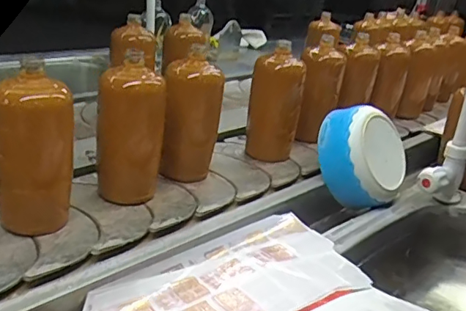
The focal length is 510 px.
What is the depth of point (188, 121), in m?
0.68
